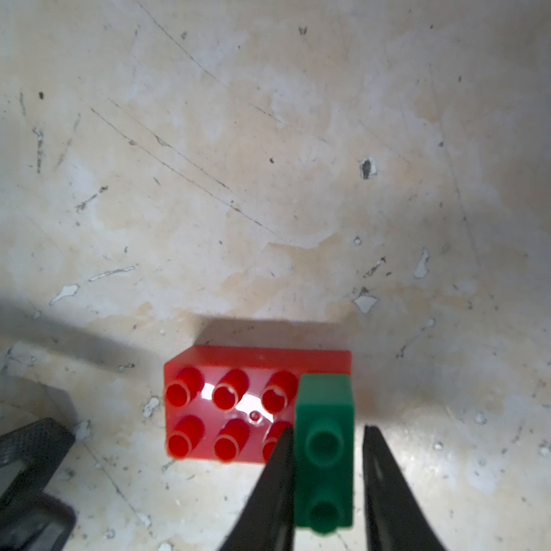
How much more forward travel do the fingers need to be level with the red brick at column 231, row 405? Answer: Still 0.7 cm.
The tiny dark-green brick at column 325, row 430 - up or down from the gripper's centerline in the wrist image? Answer: It's up.
The red brick at column 231, row 405 is the target. How far do I shift sideways and vertically to align? Answer: You'd go 2.9 cm to the left and 0.8 cm up.
